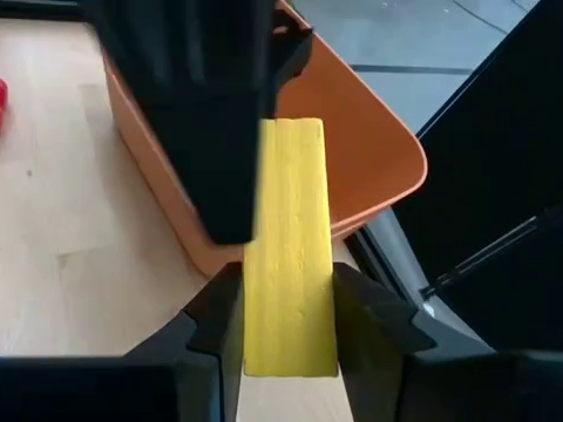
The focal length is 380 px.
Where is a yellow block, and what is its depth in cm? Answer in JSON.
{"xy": [290, 247], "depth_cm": 10.3}
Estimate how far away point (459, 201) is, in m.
1.30
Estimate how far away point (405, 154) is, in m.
0.30
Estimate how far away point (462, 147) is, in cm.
128.0
